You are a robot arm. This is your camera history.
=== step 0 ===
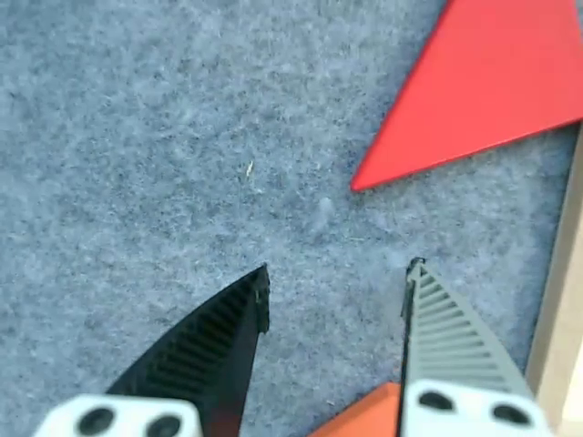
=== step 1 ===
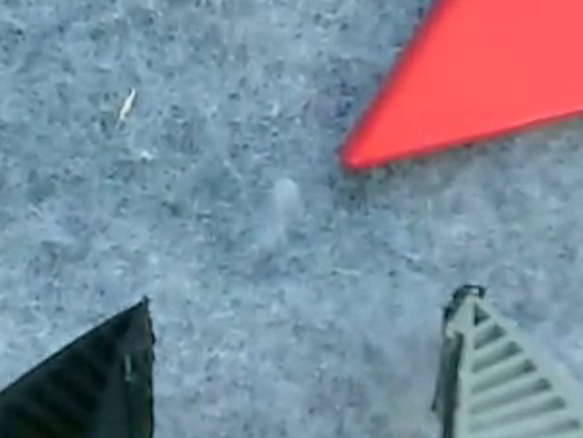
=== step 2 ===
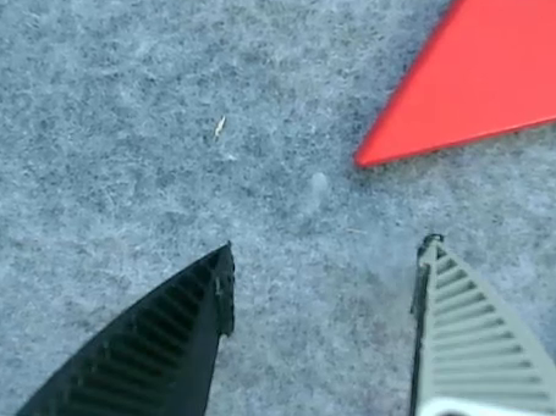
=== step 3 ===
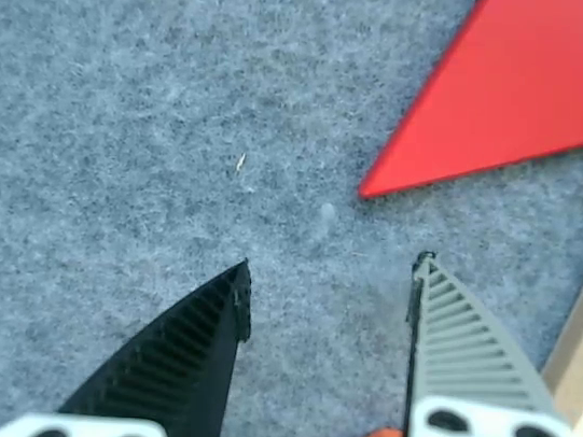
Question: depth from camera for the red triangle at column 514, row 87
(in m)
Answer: around 0.112 m

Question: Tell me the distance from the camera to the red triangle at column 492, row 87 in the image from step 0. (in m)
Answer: around 0.109 m

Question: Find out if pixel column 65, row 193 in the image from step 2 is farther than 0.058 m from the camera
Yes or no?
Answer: yes

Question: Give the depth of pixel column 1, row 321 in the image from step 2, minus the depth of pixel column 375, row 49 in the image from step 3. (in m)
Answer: 0.024 m

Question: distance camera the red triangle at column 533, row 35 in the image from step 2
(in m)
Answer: around 0.110 m

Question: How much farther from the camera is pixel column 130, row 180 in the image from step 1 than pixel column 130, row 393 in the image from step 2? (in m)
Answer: 0.041 m

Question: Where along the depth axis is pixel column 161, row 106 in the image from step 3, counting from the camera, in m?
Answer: around 0.125 m

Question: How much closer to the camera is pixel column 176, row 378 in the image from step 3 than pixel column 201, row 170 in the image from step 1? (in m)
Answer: 0.036 m

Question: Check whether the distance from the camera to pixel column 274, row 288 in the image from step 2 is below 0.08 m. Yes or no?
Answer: no

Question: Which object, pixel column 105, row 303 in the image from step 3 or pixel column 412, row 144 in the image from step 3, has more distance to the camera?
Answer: pixel column 105, row 303 in the image from step 3

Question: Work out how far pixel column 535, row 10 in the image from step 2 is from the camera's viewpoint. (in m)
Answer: around 0.109 m

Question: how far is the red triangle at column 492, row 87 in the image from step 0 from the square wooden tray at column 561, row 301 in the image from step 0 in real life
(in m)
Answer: around 0.067 m

